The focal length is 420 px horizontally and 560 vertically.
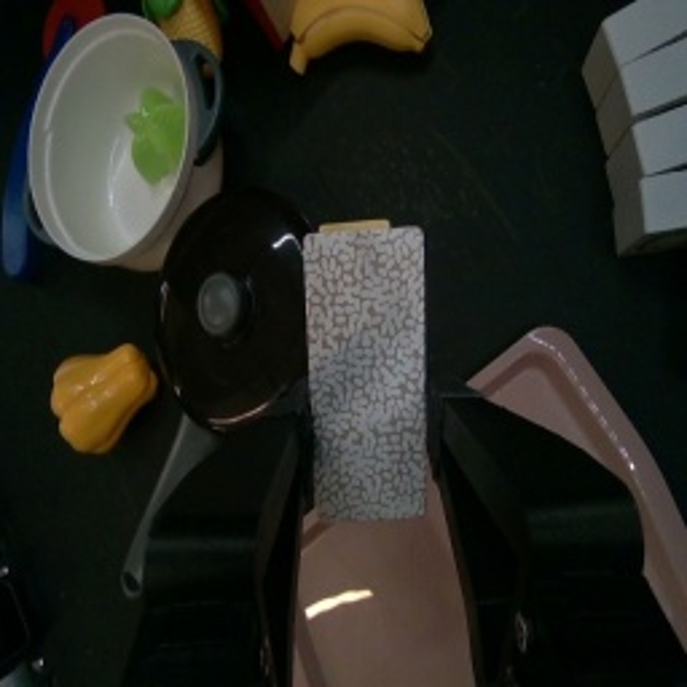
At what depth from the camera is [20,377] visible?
0.322 metres

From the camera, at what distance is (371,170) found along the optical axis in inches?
10.55

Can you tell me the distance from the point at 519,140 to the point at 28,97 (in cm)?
37.6

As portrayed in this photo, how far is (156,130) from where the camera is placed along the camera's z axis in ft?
0.881

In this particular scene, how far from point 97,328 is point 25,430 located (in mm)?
84

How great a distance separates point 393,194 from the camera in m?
0.263

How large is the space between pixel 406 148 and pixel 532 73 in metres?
0.080

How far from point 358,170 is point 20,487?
30.4 centimetres

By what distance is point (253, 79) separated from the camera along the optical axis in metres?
0.293

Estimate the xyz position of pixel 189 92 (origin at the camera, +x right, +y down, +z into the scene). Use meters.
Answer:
(-0.088, -0.105, 0.236)

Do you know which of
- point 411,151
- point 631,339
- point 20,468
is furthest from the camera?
point 20,468

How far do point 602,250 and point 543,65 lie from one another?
0.296ft

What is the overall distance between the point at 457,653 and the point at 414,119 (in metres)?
0.237

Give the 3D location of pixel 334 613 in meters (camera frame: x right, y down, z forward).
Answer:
(-0.007, 0.121, 0.249)

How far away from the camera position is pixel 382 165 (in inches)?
10.48

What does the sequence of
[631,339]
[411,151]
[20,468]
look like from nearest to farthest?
[631,339]
[411,151]
[20,468]

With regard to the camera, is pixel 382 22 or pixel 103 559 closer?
pixel 382 22

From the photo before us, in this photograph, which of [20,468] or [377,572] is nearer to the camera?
[377,572]

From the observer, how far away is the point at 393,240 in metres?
0.112

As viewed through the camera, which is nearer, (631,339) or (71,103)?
(631,339)

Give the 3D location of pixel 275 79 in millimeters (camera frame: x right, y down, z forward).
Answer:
(-49, -135, 289)

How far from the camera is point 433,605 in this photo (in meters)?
0.236

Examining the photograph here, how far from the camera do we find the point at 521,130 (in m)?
0.248
